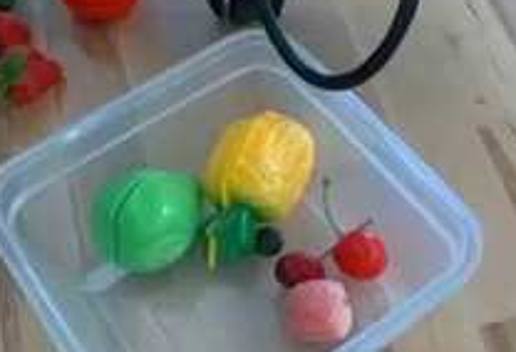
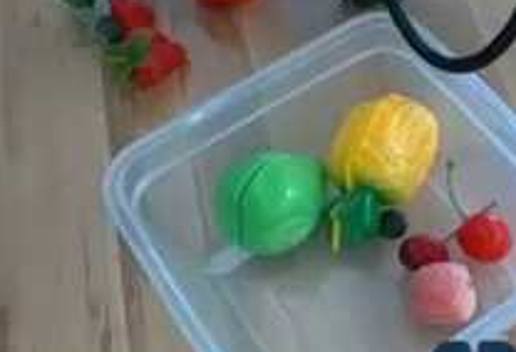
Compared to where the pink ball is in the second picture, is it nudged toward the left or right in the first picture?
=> left
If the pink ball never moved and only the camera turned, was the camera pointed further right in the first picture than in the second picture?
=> yes
